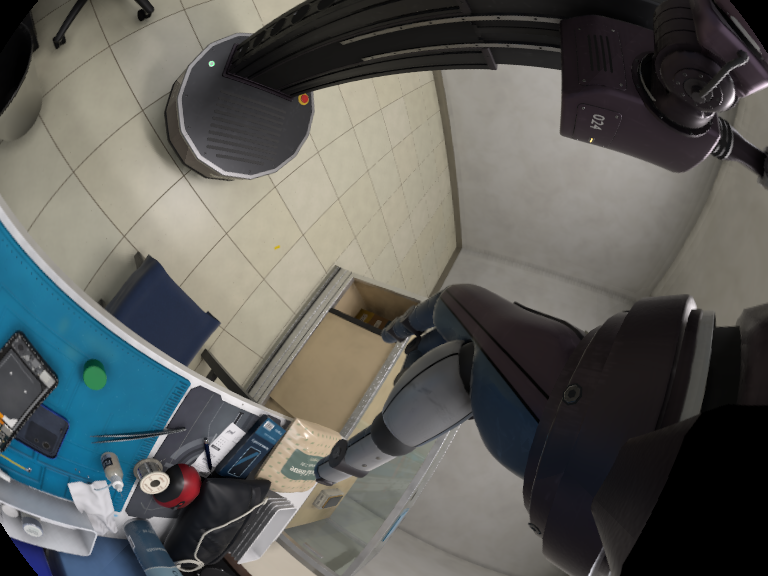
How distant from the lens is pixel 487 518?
1.581 metres

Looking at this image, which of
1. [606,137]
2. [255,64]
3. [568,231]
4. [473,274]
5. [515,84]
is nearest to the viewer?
[606,137]

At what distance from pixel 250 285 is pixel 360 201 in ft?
2.779

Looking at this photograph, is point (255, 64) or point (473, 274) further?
point (473, 274)

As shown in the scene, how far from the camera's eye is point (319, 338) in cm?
134.0

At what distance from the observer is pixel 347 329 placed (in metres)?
1.332

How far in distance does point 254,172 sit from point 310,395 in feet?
3.162

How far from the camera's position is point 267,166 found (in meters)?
0.782

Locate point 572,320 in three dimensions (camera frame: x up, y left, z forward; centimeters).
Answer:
(-35.2, -204.2, 243.3)

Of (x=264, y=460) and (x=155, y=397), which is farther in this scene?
(x=264, y=460)

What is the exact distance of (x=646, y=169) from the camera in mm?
1301

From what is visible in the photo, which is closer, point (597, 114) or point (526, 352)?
point (526, 352)

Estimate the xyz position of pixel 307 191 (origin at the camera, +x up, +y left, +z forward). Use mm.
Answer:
(479, 380, 1253)

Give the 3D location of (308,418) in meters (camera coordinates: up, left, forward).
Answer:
(-0.586, 0.339, 1.090)

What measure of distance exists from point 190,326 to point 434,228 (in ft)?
7.958

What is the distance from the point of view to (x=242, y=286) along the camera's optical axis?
110.4cm

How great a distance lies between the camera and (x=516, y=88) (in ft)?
5.064

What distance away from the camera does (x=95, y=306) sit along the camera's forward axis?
0.166 metres

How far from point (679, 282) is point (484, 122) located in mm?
2379

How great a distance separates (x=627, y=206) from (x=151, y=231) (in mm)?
3189

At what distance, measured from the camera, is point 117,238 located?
1.906ft

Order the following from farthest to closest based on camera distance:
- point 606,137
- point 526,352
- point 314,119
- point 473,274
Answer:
point 473,274
point 314,119
point 606,137
point 526,352

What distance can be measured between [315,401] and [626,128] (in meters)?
1.330
